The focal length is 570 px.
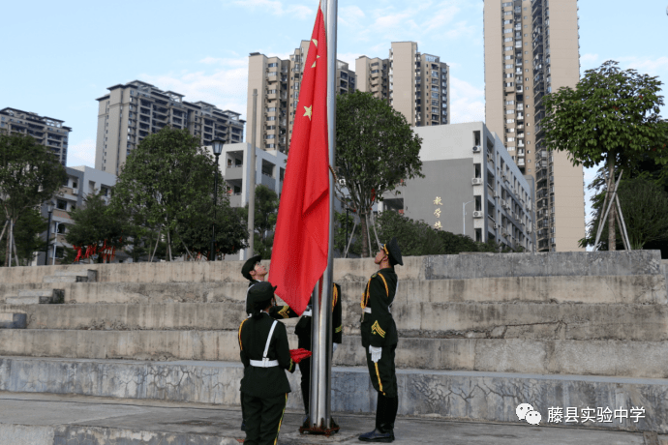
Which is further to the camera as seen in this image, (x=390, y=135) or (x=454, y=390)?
(x=390, y=135)

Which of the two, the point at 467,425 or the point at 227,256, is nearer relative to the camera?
the point at 467,425

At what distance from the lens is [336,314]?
21.6 feet

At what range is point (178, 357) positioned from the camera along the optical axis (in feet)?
34.7

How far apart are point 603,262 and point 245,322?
26.4ft

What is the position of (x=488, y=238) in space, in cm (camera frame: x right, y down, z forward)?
(1744, 180, 6450)

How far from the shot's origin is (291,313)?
248 inches

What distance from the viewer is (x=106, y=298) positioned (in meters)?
13.8

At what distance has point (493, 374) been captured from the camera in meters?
7.73

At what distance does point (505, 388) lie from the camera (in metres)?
7.11

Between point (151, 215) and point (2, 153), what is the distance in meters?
6.11

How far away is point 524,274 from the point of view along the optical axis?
11.1 m

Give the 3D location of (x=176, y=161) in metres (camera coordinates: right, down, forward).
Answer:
(-6.89, -2.69, 25.00)

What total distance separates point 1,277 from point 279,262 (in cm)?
1468

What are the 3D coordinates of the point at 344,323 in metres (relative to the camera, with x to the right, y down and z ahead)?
(0.19, 1.89, 10.65)

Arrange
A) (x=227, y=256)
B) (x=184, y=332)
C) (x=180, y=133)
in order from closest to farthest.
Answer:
(x=184, y=332), (x=180, y=133), (x=227, y=256)

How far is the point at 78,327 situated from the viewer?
12453mm

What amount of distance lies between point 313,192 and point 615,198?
9.65 m

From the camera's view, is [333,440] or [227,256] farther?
[227,256]

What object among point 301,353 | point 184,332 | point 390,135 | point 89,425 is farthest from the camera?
point 390,135

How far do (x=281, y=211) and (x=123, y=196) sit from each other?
772 inches

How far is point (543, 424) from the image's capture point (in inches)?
271

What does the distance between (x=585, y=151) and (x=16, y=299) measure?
1408 cm
